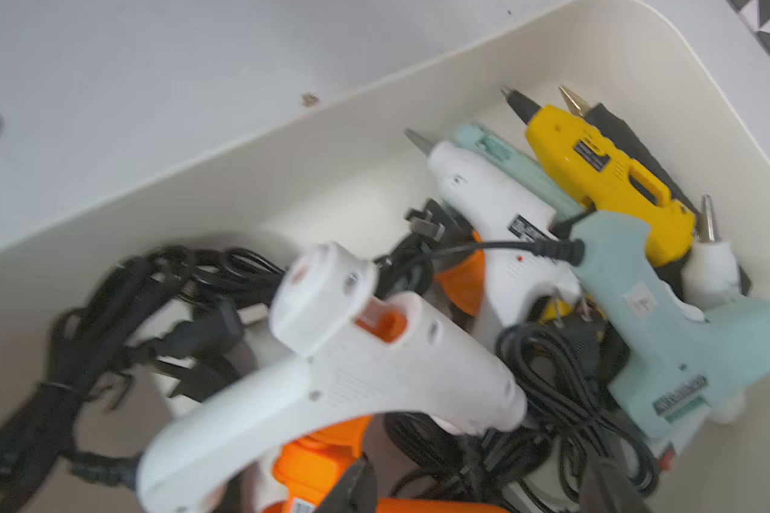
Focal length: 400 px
Right now, the white glue gun at (348, 369) is 2.0 inches from the gripper tips.
